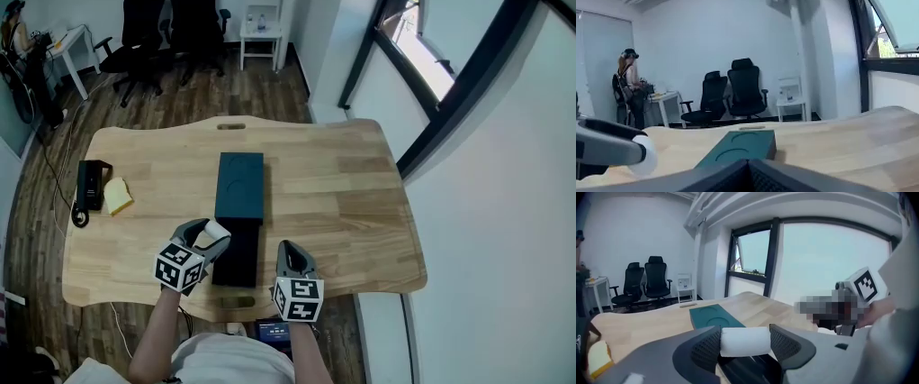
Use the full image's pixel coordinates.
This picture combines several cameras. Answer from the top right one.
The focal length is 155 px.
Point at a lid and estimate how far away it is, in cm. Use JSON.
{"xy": [740, 149], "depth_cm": 37.2}
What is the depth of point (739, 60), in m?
2.51
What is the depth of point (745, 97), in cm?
247.8
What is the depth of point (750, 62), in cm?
250.4
